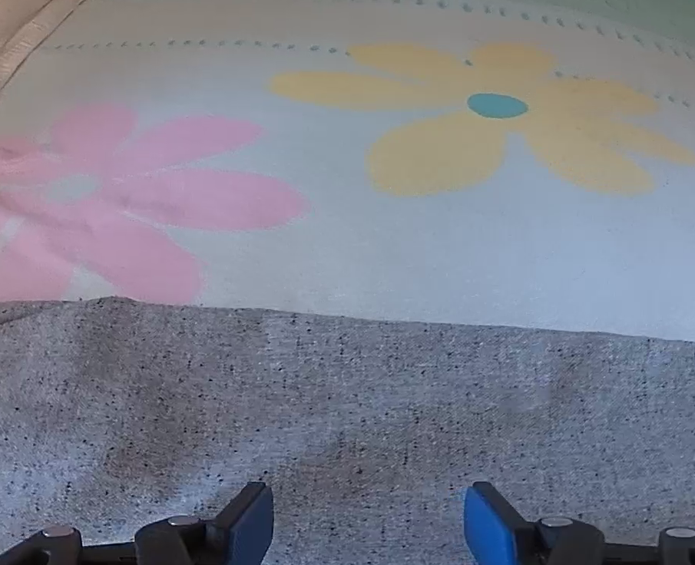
Next: the spot at pixel (294, 349) or the spot at pixel (223, 192), which is closer to the camera?
spot at pixel (294, 349)
Tell me the distance from the camera to the spot at pixel (187, 493). Use inches.
8.1
Tell me the distance from the viewpoint to the spot at pixel (478, 153). Use inches.
15.5
What's the depth to the spot at pixel (662, 78) in inches?
20.4
Find the depth of the spot at pixel (249, 265). Use inches.
12.3
